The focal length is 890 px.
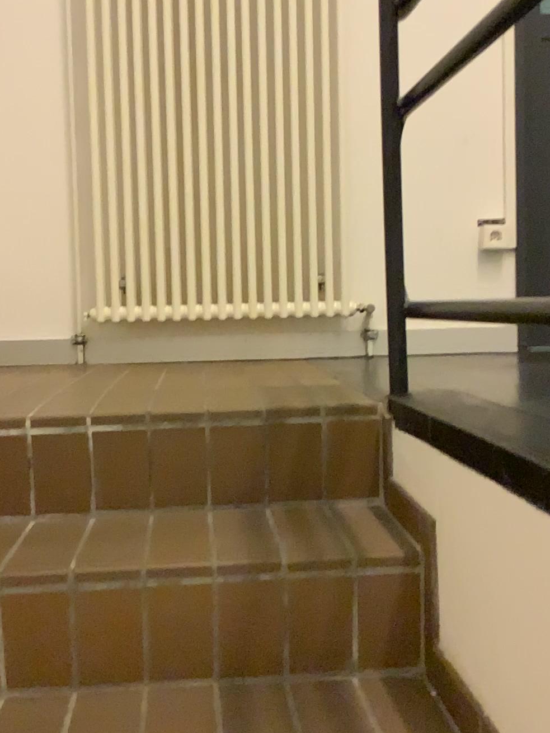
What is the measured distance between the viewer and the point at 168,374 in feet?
6.64

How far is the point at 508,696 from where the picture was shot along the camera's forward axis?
40.9 inches

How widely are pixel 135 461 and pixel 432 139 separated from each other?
155cm

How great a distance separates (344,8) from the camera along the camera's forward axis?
8.55 feet

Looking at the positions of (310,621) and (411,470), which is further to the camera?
(411,470)

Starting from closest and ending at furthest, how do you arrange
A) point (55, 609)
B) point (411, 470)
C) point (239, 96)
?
point (55, 609) < point (411, 470) < point (239, 96)

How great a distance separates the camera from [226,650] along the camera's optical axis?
53.5 inches

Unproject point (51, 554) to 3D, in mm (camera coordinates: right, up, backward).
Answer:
(-343, -287, -1374)

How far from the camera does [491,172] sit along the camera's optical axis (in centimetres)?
267

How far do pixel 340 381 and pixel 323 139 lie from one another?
1004mm

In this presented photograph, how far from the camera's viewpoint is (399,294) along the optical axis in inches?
63.3

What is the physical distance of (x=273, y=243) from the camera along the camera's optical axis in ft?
8.87

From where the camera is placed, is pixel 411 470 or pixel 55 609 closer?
pixel 55 609

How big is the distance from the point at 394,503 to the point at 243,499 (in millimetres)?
270

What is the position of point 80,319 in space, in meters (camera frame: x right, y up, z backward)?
(-0.61, 0.15, -2.76)

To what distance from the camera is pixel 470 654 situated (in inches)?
46.2

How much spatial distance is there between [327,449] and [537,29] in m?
1.81

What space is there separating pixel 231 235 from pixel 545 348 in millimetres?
1063

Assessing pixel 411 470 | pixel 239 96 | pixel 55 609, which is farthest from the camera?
pixel 239 96

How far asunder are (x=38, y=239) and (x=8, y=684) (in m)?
1.69

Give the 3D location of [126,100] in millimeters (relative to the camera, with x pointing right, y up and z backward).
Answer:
(-446, 797, -2635)

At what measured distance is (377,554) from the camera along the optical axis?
1.39 m
